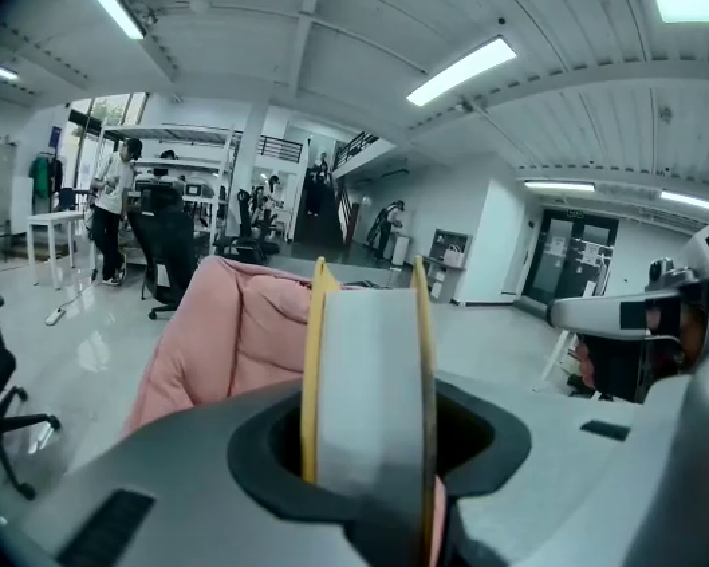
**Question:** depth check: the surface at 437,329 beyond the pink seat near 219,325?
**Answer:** Yes.

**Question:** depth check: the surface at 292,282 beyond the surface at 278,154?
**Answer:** No.

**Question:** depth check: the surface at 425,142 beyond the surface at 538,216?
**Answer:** No.

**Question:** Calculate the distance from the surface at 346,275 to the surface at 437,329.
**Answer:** About 1.70 m.

